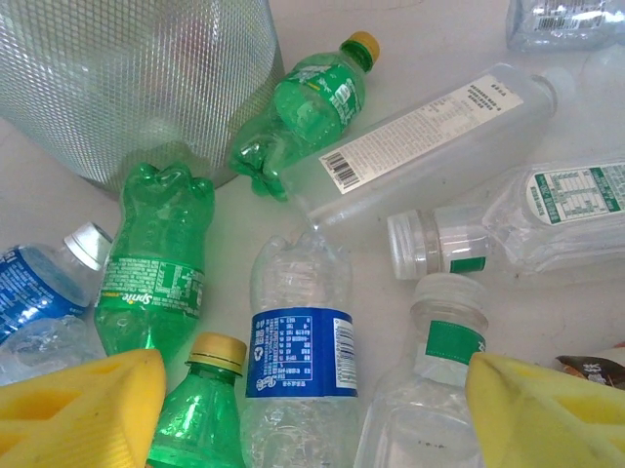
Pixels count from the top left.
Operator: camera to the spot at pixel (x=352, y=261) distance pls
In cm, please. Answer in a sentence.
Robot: Judging by eye, the spot at pixel (x=352, y=261) is 26.2 centimeters from the camera.
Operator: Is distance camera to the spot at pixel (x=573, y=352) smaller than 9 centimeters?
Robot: nope
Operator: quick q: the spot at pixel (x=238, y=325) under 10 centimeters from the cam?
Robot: nope
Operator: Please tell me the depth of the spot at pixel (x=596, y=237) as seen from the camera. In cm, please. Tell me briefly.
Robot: The spot at pixel (x=596, y=237) sits 18.5 centimeters from the camera.
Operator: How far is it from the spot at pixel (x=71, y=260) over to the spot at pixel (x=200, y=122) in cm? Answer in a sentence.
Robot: As the crow flies, the spot at pixel (x=71, y=260) to the spot at pixel (x=200, y=122) is 13.0 centimeters.
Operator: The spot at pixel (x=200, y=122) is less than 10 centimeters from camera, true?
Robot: nope
